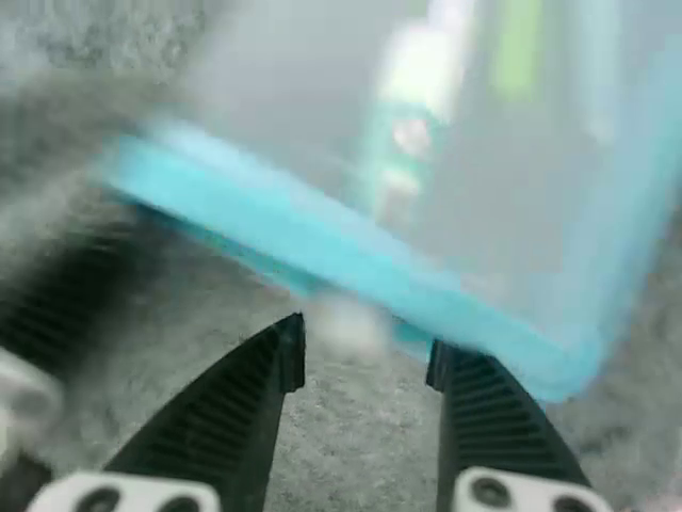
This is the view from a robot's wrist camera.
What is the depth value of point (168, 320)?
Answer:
approximately 23.0 centimeters
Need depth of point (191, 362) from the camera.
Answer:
approximately 23.8 centimeters
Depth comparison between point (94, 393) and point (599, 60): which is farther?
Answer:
point (94, 393)
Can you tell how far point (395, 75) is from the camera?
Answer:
approximately 19.3 centimeters
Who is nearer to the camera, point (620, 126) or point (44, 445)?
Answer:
point (620, 126)
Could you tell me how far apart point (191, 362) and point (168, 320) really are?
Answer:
approximately 2.4 centimeters
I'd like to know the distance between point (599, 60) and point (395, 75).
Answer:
approximately 8.4 centimeters
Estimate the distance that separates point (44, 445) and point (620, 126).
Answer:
approximately 32.3 centimeters
